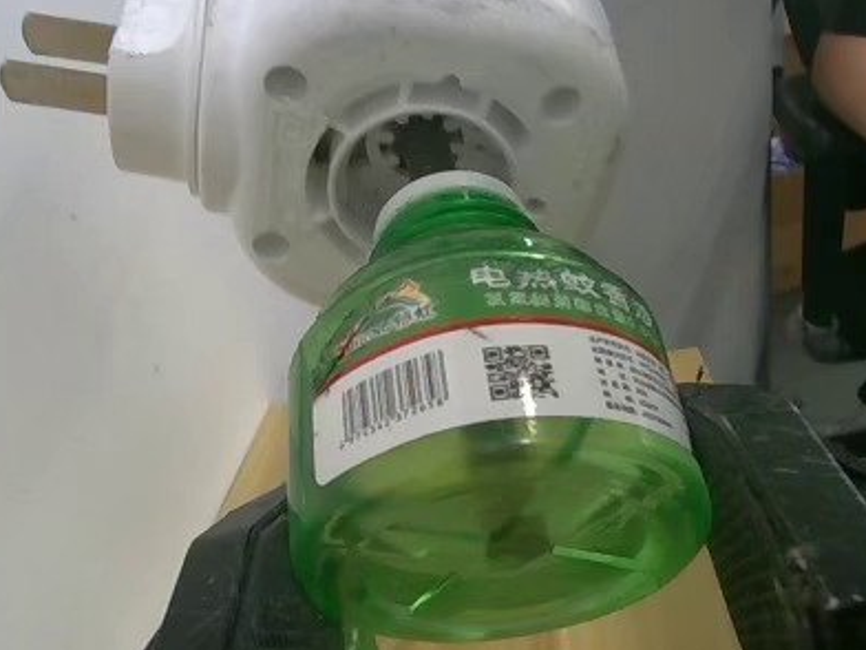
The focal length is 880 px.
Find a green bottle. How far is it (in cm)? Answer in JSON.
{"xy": [498, 480], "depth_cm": 7.4}
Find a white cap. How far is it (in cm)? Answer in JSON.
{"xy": [442, 182], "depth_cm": 10.7}
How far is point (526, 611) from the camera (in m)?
0.095
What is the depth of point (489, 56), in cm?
11.1
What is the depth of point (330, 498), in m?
0.076
